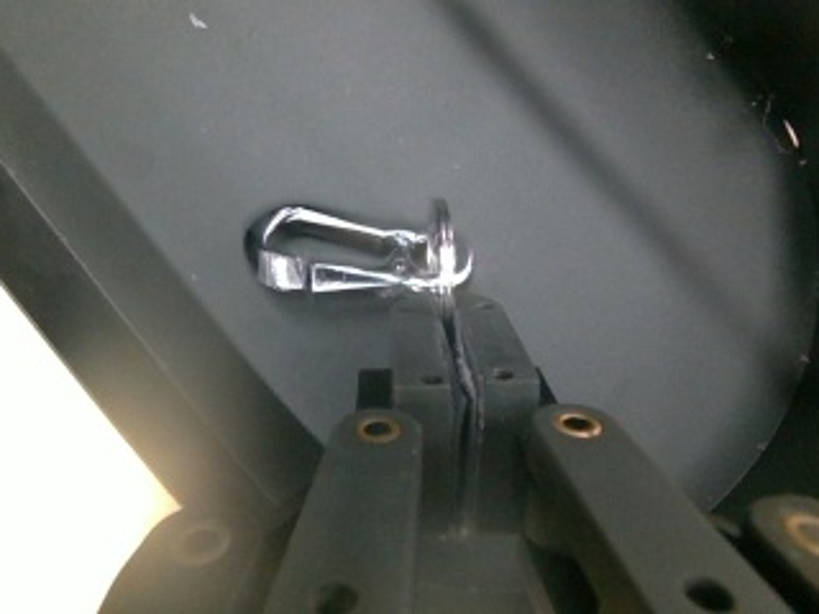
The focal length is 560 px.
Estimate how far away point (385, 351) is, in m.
0.129
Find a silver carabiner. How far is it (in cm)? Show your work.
Location: (426, 264)
Opposite edges: (249, 248), (459, 248)
Size in pixels = 459 - 249 = 210 px
Real size ≈ 4.9 cm
Depth = focal length · real size / size in pixels = 560 · 4.9 / 210 = 13.1 cm
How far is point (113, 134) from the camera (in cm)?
12.8
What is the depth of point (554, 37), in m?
0.129
